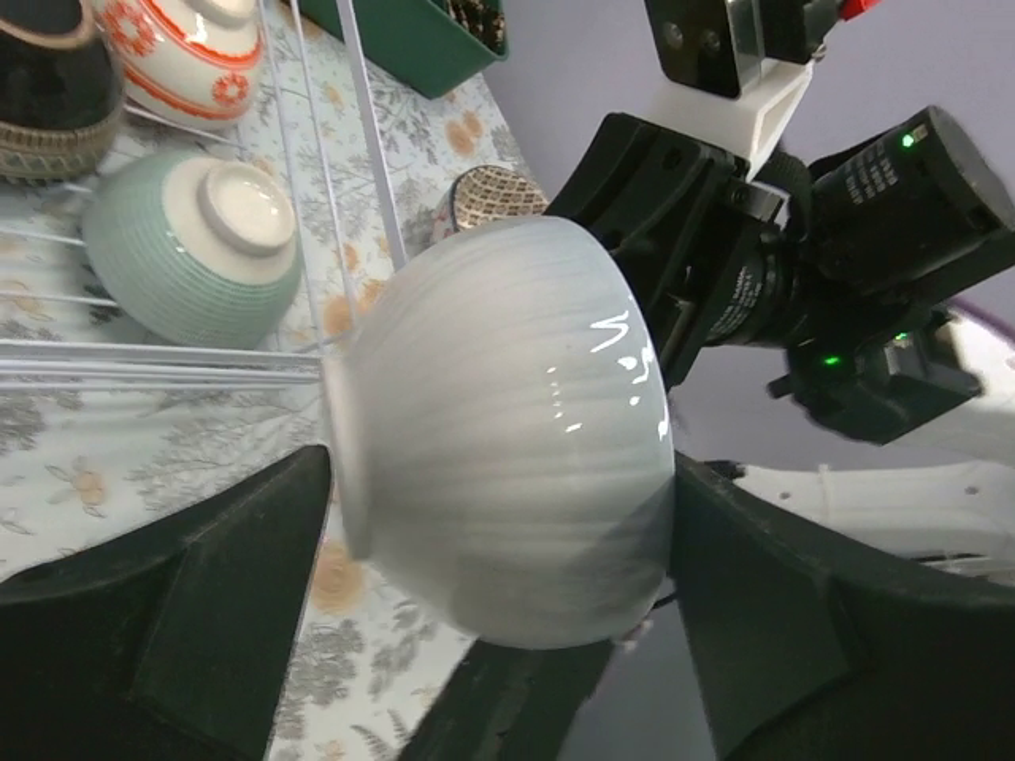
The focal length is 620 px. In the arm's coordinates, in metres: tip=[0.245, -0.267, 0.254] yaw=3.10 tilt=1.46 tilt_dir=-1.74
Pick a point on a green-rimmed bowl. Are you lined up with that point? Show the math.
Green-rimmed bowl: pixel (187, 230)
Spot straight below the gripper: (106, 590)
Gap right in the image ≈ -0.037 m (as if seen from straight overhead; perspective puts the point's pixel right of the landing spot)
Gap up in the image ≈ 0.147 m
Image right, in the arm's axes = (cos(yaw), sin(yaw)) = (cos(3.10), sin(3.10)) = (-0.999, 0.042)
Image up, in the arm's axes = (-sin(yaw), cos(yaw)) = (-0.042, -0.999)
Move = gap right × image right + gap up × image up = -0.037 × (-0.999, 0.042) + 0.147 × (-0.042, -0.999) = (0.031, -0.148) m
New position = tip + move = (0.245, -0.267) + (0.031, -0.148) = (0.276, -0.415) m
Distance to move = √(0.031² + (-0.148)²) = 0.151 m
Lined up (within 0.02 m)? 0.151 ≥ 0.02, so no
